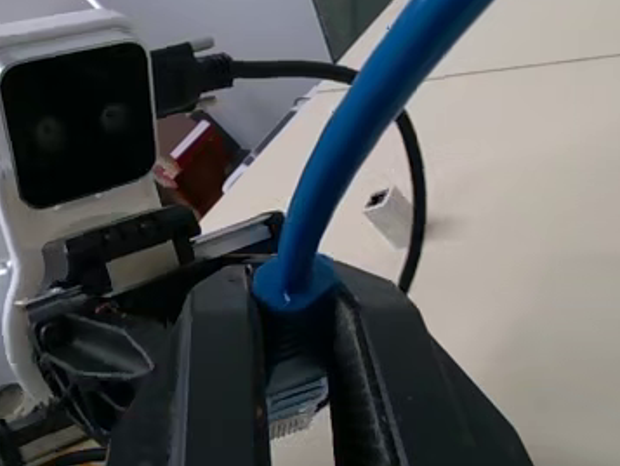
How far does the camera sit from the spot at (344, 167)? 71 mm
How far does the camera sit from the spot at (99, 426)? 156 mm
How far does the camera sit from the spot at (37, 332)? 157 mm
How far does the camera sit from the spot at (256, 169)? 688 mm
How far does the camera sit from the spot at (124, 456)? 62 mm
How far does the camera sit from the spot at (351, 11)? 1050 mm
